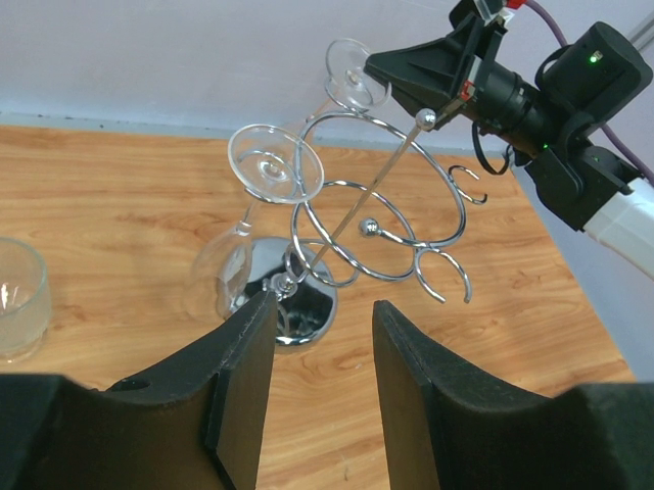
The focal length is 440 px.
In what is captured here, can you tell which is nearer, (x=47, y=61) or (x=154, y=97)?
(x=47, y=61)

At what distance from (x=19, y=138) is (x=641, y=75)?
0.621 m

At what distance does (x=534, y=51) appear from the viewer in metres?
0.731

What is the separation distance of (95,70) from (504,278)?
0.659m

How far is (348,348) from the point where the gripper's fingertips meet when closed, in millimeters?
400

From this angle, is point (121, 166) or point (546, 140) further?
point (121, 166)

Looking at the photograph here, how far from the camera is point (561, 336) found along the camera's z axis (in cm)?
71.6

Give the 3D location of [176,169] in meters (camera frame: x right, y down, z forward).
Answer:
(-0.193, -0.096, 0.564)

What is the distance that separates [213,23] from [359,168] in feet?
1.013

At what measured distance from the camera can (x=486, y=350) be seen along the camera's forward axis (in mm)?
629

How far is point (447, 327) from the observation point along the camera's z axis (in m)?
0.620

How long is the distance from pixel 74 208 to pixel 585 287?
2.933ft

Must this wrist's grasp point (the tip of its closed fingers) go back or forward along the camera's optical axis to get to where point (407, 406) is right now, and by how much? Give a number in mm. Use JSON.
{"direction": "back", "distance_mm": 68}

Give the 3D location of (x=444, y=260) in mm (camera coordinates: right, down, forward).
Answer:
(182, 25, 689)

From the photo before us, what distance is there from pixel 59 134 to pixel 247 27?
0.846 ft

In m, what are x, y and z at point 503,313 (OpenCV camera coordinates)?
(0.274, 0.107, 0.684)

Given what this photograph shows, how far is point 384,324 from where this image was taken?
116 millimetres

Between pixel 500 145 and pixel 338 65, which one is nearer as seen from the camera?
pixel 338 65

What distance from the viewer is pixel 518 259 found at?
77.5cm

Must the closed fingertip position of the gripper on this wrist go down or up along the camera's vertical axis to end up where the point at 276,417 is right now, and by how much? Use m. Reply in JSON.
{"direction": "down", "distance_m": 0.158}

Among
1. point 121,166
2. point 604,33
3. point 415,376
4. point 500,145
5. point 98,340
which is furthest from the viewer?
point 500,145

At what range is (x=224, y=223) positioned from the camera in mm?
554

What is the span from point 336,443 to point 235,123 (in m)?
0.461

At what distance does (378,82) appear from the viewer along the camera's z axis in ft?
1.302

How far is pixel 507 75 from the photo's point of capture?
411 millimetres

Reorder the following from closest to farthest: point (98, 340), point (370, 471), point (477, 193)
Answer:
point (98, 340)
point (370, 471)
point (477, 193)

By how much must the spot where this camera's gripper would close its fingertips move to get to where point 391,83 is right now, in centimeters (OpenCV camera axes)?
(6.0, -16.7, 25.2)
